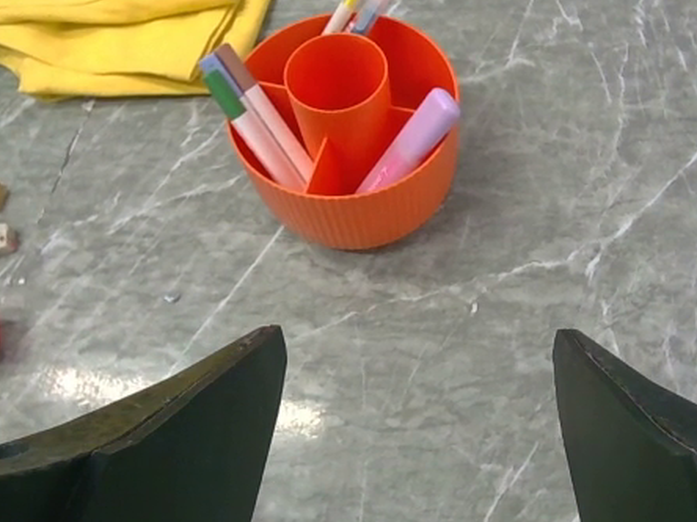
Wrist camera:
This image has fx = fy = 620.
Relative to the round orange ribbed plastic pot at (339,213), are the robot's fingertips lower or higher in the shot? lower
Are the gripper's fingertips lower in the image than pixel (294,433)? no
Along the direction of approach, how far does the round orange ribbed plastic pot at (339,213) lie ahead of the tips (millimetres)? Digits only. 182
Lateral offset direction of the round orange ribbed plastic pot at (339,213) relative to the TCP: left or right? left
